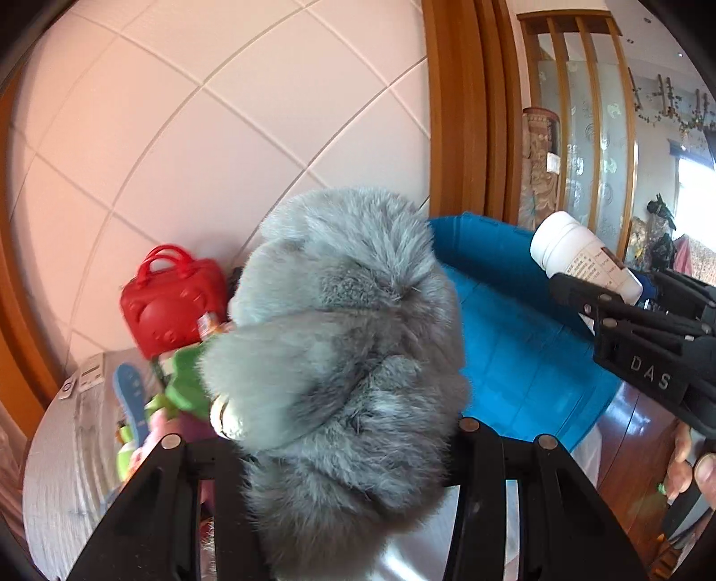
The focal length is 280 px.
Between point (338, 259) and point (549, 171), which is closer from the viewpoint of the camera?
point (338, 259)

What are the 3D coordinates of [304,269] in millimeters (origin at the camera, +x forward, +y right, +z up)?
(78, -15, 9)

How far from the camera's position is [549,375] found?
0.788 ft

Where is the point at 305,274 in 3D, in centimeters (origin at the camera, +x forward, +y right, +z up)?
(7.7, -1.5, 0.8)

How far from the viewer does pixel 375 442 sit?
63mm

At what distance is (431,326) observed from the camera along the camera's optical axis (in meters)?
0.082

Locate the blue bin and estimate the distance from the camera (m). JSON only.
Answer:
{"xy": [515, 358], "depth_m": 0.278}

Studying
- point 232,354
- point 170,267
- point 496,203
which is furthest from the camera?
point 496,203

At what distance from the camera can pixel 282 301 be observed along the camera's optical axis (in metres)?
0.075

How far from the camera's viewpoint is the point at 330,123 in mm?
718

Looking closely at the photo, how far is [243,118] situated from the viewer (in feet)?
1.966

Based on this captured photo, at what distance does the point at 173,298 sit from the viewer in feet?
1.788

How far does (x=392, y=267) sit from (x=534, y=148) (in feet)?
4.905

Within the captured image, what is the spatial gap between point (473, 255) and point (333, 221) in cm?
76.9

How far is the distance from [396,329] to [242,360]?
1.69 inches

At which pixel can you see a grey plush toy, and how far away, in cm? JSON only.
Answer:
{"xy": [345, 358], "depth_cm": 6.8}

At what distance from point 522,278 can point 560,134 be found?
1106mm

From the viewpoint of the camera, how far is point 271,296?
0.248 feet

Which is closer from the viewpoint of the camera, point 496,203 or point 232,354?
point 232,354
